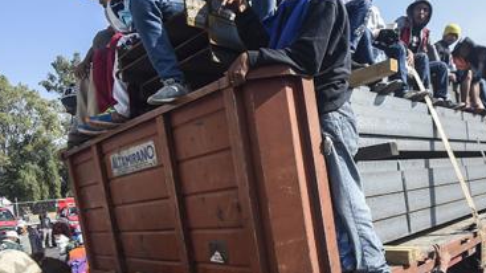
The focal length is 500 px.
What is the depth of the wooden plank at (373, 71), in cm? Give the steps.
Edge pixels: (349, 80), (397, 65)
Physical span ≈ 31.7 cm
Span in the image = √((397 - 349)² + (80 - 65)²) = 50 px
Depth = focal length × physical span / span in the image = 500 × 31.7 / 50 = 317.0 cm
